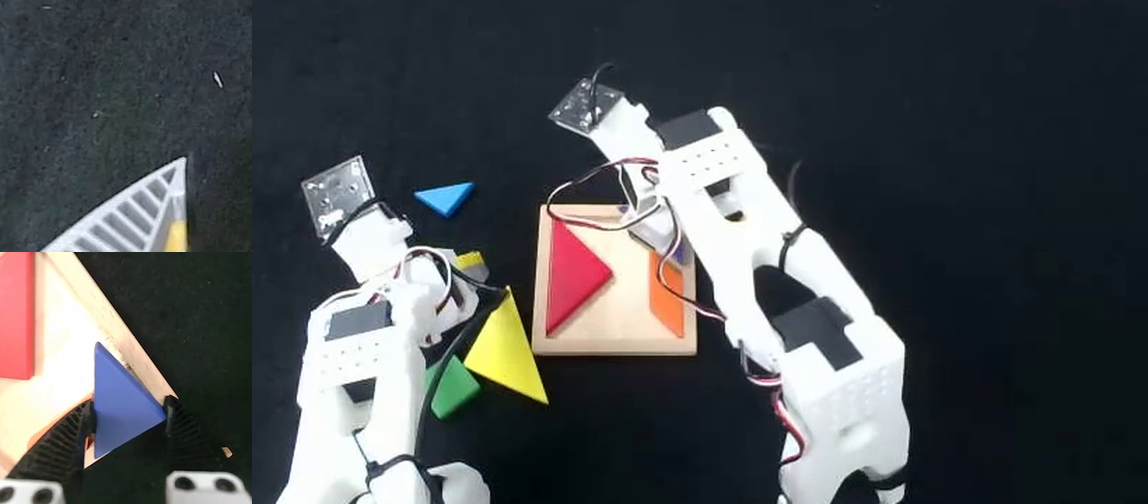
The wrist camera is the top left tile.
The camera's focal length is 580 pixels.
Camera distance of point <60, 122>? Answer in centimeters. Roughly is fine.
15 cm.

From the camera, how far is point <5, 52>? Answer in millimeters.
149 mm.

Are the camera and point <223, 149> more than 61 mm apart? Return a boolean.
True

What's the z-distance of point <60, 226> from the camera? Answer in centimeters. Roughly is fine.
15 cm.

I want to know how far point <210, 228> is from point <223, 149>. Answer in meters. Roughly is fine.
0.02 m.

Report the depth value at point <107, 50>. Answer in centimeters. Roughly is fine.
15 cm.

